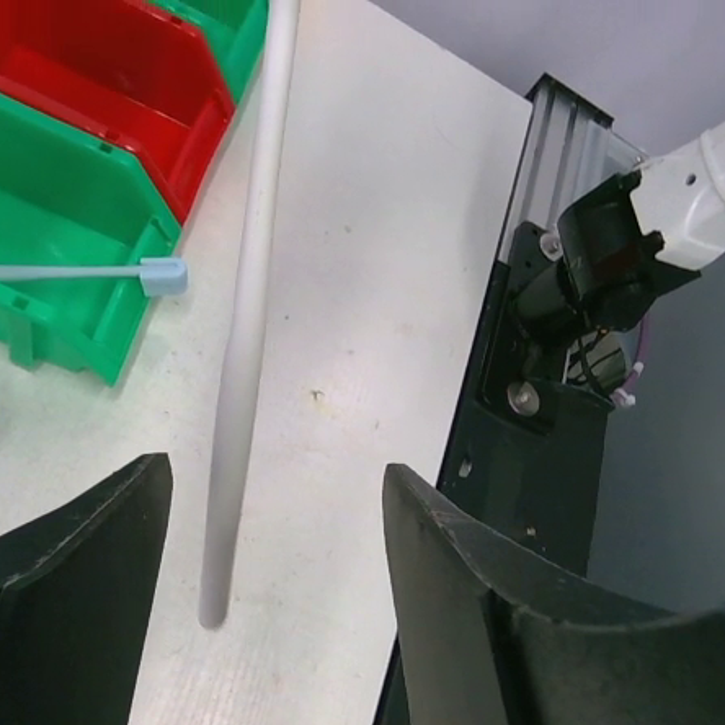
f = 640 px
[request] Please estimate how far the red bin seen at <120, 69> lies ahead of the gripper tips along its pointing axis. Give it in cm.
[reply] Approx. 39 cm.
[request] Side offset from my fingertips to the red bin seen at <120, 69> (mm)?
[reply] Left: 127 mm.
